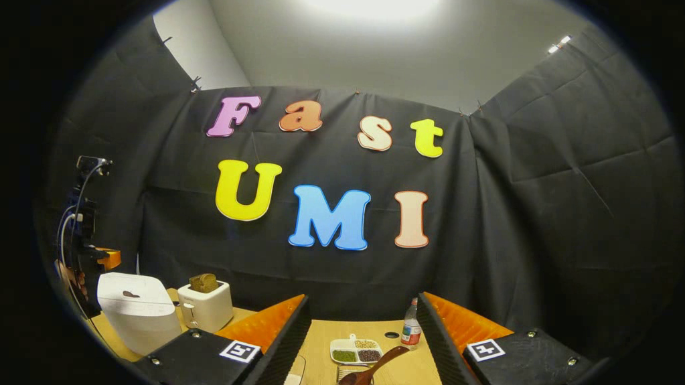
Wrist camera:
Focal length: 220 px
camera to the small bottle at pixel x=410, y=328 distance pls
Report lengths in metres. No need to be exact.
0.49

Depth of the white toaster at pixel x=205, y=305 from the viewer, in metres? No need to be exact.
0.46

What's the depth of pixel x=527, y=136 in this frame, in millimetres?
685

